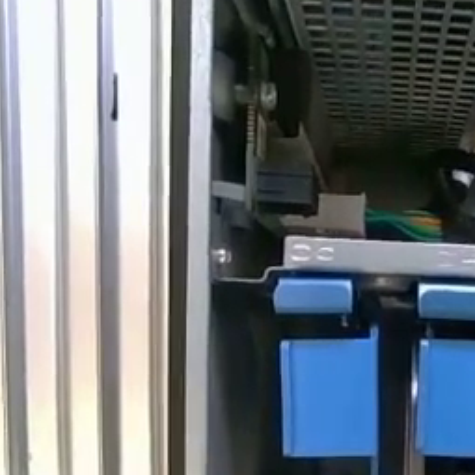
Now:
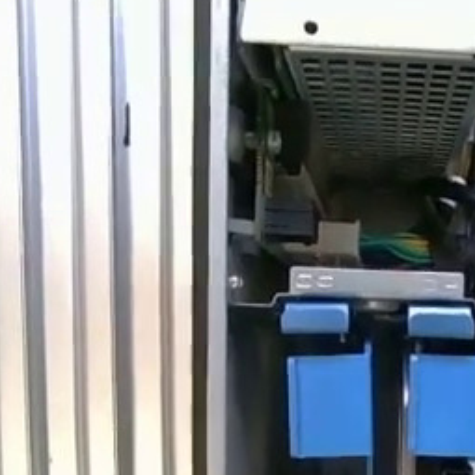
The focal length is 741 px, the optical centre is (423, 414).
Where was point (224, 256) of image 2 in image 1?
[207, 222]
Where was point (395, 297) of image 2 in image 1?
[406, 272]
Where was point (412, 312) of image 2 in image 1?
[424, 289]
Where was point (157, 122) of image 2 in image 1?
[147, 93]
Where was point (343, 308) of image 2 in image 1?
[346, 284]
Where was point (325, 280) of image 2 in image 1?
[324, 252]
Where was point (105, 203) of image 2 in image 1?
[90, 181]
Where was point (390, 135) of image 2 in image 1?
[399, 98]
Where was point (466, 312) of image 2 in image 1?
out of view
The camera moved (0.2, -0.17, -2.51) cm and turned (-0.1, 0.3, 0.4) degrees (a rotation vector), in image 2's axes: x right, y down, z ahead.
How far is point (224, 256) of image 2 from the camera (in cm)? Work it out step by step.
In image 1: (207, 222)
Lens distortion: small
With the camera's turn undone = (207, 222) rotated by (0.1, -0.3, -0.4) degrees = (201, 222)
Parallax in y = 222 − 256 = -34 px
Pixels from centre = 222 − 414 = -192 px
Depth = (focal length × move down − pixels from centre × move ahead) ÷ parallax = (741 × (-0.17) − (-192) × (-2.51)) ÷ (-34) = (-125.97 − 481.92) ÷ (-34) = -607.89 ÷ (-34) = 17.9 cm
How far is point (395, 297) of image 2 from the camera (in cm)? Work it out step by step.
In image 1: (406, 272)
Lens distortion: small
With the camera's turn undone = (406, 272) rotated by (0.1, -0.3, -0.4) degrees = (401, 271)
Parallax in y = 271 − 297 = -26 px
Pixels from centre = 271 − 414 = -143 px
Depth = (focal length × move down − pixels from centre × move ahead) ÷ parallax = (741 × (-0.17) − (-143) × (-2.51)) ÷ (-26) = (-125.97 − 358.93) ÷ (-26) = -484.9 ÷ (-26) = 18.6 cm
